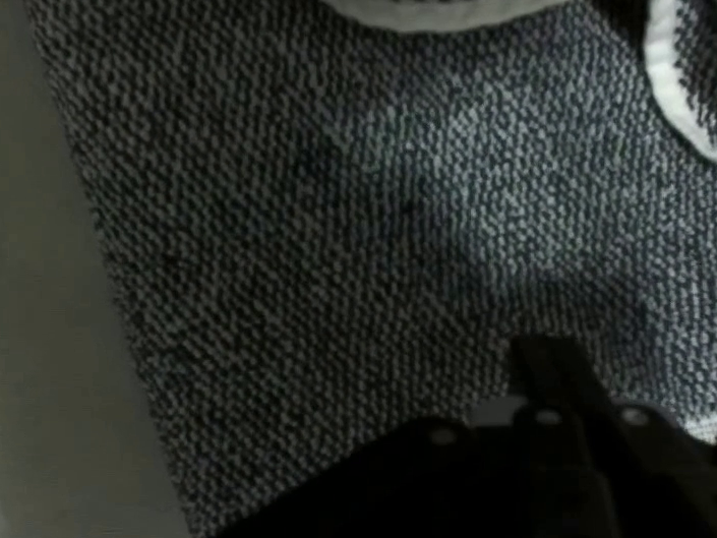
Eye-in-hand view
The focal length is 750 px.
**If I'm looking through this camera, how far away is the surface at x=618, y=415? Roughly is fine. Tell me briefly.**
12 cm from the camera.

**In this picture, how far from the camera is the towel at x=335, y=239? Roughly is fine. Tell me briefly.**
20 cm from the camera.

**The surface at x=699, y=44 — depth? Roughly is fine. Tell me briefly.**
Its depth is about 20 cm.

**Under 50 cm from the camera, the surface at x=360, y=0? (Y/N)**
Y.

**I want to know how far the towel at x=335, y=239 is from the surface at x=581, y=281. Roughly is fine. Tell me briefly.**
7 cm

